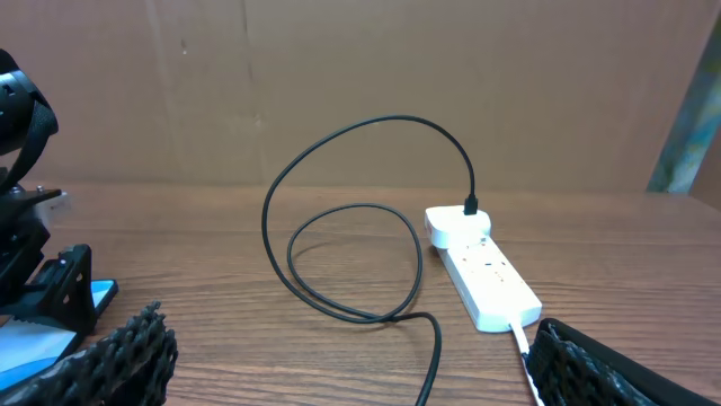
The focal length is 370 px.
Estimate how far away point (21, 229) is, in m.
0.278
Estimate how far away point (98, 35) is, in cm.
54.3
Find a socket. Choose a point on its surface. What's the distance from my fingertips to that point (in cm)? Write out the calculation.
Where the fingertips would meet: at (356, 336), depth ~ 9.5 cm
Socket: at (486, 280), depth ~ 35.9 cm
Forward = object depth - fingertip depth = 35.9 - 9.5 = 26.4 cm
Right of the fingertips ~ 12.7 cm
Down from the fingertips ~ 4.3 cm
Total distance = sqrt(forward**2 + right**2 + down**2) = sqrt(26.4**2 + 12.7**2 + 4.3**2) = 29.6 cm
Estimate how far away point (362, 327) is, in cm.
33.9
